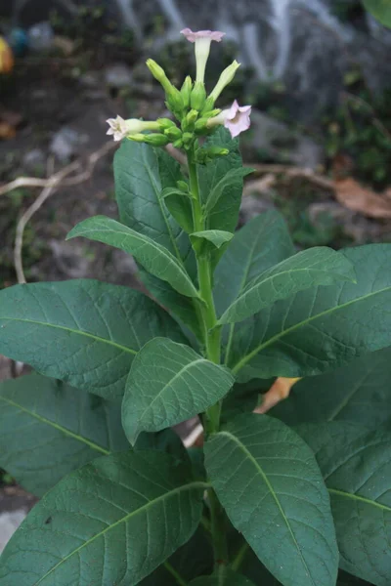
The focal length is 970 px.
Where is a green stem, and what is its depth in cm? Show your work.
Location: (214, 357)
Edges: (191, 152), (223, 580)
Apparent size = √((223 - 191)² + (580 - 152)²) = 429 px
True size ≈ 46.9 cm
Depth = focal length × true size / apparent size = 970 × 46.9 / 429 = 106.0 cm
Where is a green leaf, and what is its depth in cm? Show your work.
Location: (248, 265)
Edges: (225, 358), (274, 212)
Apparent size = √((274 - 225)² + (358 - 212)²) = 154 px
True size ≈ 19.4 cm
Depth = focal length × true size / apparent size = 970 × 19.4 / 154 = 122.2 cm
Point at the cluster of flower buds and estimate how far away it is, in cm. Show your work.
Location: (189, 106)
Edges: (147, 143), (238, 62)
Apparent size = √((238 - 147)² + (143 - 62)²) = 122 px
True size ≈ 12.0 cm
Depth = focal length × true size / apparent size = 970 × 12.0 / 122 = 95.4 cm
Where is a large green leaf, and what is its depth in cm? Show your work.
Location: (153, 215)
Edges: (130, 141), (198, 336)
Apparent size = √((198 - 130)² + (336 - 141)²) = 207 px
True size ≈ 23.6 cm
Depth = focal length × true size / apparent size = 970 × 23.6 / 207 = 110.6 cm
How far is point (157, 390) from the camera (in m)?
0.91
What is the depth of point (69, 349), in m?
1.03
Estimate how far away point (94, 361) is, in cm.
103.3
